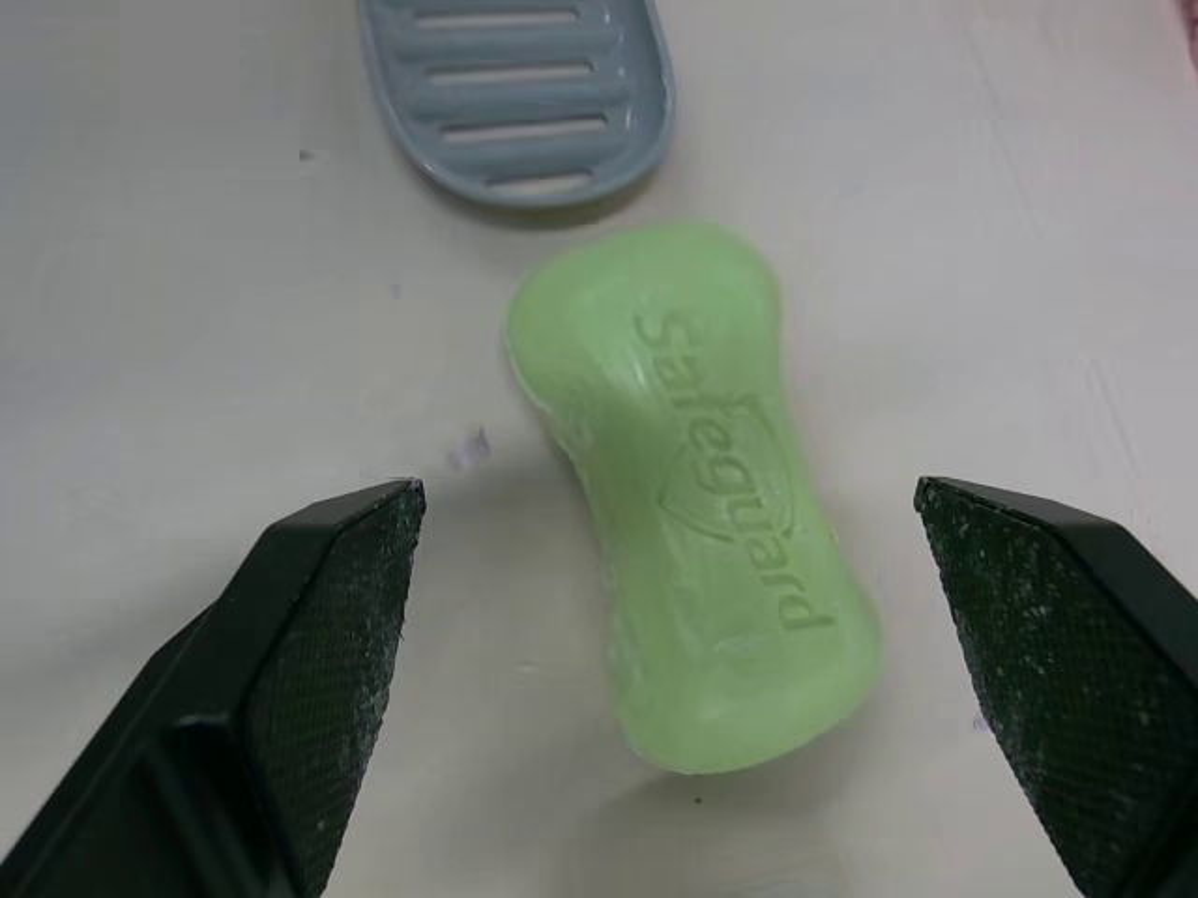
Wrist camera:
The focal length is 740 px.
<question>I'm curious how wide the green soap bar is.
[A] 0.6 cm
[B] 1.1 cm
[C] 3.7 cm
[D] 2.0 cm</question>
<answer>[C] 3.7 cm</answer>
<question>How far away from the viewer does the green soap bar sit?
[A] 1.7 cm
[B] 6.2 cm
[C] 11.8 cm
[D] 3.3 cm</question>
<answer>[C] 11.8 cm</answer>
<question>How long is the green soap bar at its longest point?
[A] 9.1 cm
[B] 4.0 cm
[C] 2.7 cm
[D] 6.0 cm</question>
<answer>[A] 9.1 cm</answer>
